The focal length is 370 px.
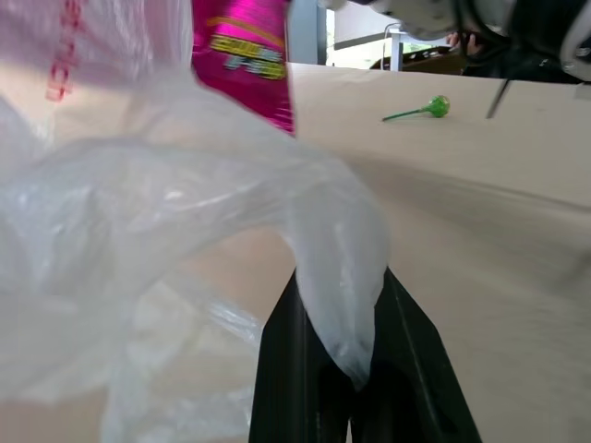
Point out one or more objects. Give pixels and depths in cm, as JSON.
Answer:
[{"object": "green lollipop", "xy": [435, 105], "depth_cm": 45.5}]

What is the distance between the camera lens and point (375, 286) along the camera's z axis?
0.069 meters

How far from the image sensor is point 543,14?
8.11 inches

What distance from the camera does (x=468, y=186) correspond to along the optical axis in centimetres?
29.5

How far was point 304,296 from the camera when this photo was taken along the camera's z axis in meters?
0.065

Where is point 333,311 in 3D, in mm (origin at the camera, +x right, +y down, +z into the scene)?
(7, 16, 64)

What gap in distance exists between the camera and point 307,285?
0.066 metres

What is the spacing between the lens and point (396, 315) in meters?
0.064

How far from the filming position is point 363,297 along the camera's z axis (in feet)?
0.217

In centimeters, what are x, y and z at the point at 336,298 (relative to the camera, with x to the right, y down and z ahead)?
(0.7, 1.4, 6.5)

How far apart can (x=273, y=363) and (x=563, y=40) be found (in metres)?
0.248

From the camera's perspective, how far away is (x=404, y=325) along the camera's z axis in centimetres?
6.2
